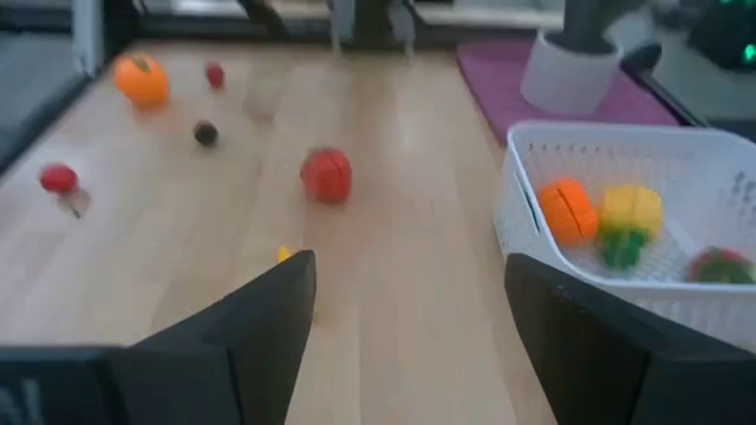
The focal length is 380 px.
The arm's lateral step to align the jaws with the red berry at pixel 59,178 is 29.1cm to the left.
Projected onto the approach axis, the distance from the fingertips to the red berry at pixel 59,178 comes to 22.6cm.
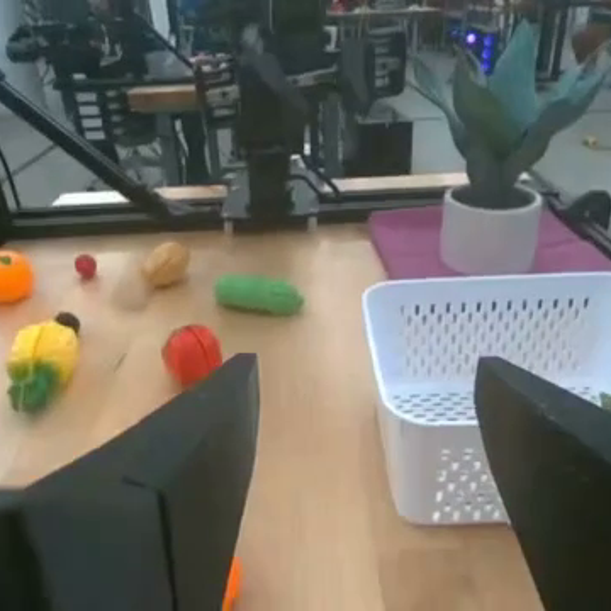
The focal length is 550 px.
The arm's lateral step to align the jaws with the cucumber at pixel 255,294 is 6.8cm to the left.
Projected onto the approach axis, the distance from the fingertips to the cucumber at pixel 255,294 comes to 39.6cm.
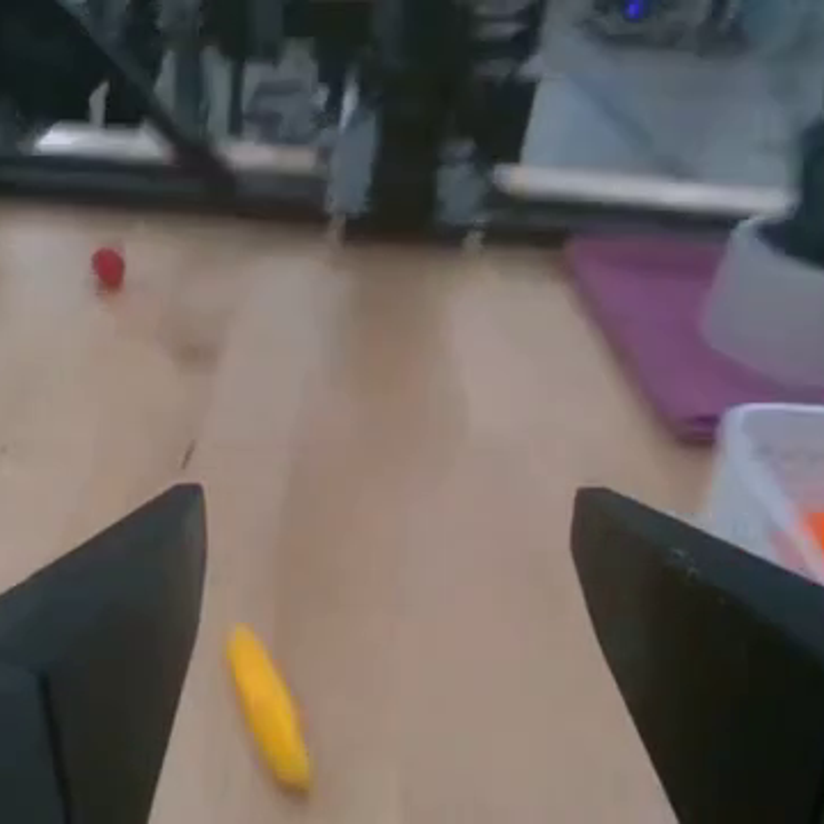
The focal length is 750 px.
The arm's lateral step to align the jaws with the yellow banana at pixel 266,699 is 2.4cm to the left.
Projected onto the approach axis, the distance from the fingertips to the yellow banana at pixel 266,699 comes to 10.6cm.
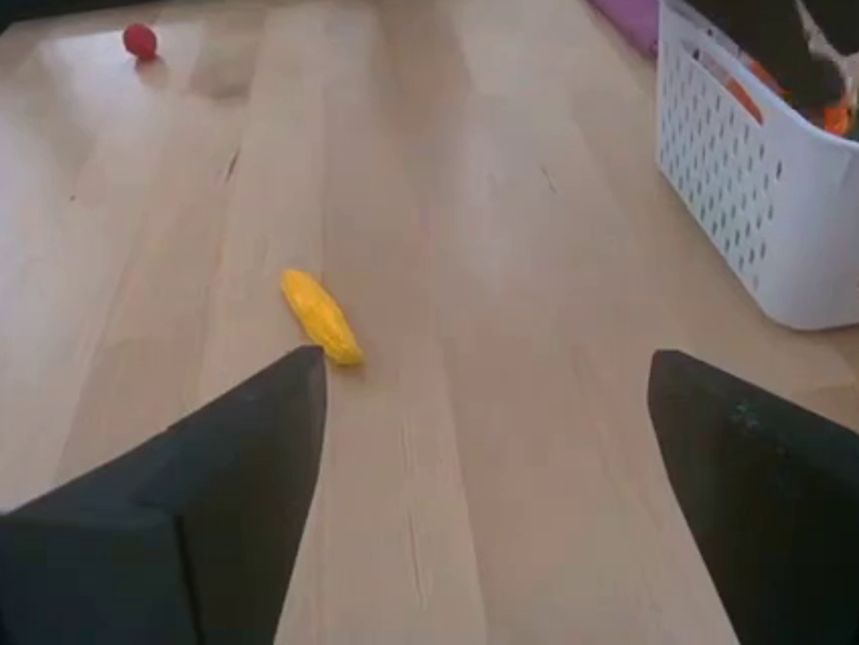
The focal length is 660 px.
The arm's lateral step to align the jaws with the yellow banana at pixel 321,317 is 5.5cm to the left.
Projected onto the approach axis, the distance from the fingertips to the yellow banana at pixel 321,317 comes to 14.0cm.
